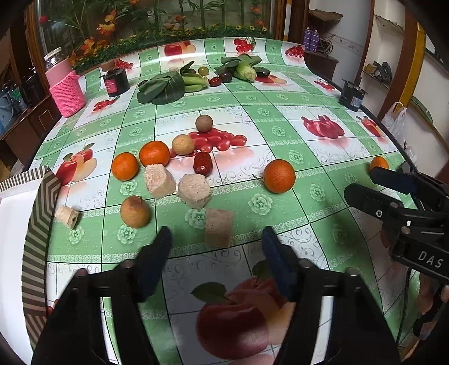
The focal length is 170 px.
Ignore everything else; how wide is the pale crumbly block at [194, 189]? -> 0.028 meters
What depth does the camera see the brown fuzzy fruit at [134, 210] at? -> 0.127 meters
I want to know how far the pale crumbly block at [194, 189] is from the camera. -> 0.146 meters
